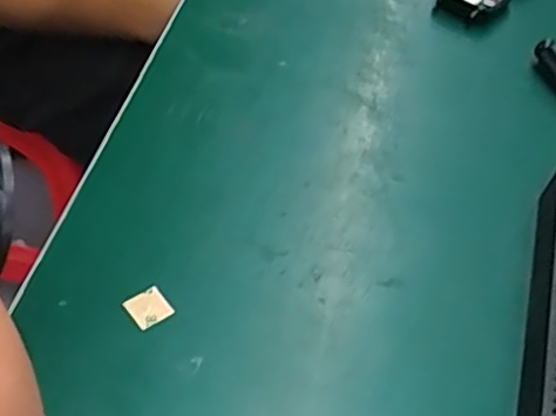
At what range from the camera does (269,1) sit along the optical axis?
430mm

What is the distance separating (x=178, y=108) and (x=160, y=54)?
43 mm

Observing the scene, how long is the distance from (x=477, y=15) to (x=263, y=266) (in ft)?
0.76

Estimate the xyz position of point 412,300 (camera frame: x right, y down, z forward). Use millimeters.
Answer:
(55, 38, 287)

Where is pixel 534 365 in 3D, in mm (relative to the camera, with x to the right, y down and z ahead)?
(95, 59, 261)

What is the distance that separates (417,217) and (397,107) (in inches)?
2.99

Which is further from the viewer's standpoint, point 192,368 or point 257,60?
point 257,60

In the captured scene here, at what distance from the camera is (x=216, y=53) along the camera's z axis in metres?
0.39

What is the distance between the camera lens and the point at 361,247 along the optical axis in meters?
0.30

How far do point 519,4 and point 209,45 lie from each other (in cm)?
20.4

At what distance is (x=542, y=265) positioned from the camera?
298mm

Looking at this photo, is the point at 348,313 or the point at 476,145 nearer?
the point at 348,313

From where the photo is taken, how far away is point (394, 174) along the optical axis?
33.3cm

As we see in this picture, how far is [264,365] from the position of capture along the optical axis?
26.1cm

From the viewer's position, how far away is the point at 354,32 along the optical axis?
41.3 centimetres

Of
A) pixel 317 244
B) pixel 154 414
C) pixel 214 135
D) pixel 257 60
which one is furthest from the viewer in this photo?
pixel 257 60

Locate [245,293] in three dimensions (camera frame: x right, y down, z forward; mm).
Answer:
(-13, 35, 283)

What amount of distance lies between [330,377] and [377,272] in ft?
0.18

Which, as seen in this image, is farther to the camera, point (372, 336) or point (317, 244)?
point (317, 244)

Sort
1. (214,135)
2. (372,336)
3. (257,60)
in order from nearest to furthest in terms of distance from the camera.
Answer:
1. (372,336)
2. (214,135)
3. (257,60)

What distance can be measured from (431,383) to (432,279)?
49 millimetres

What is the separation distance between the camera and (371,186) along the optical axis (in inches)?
12.98

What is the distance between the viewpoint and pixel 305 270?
0.29m
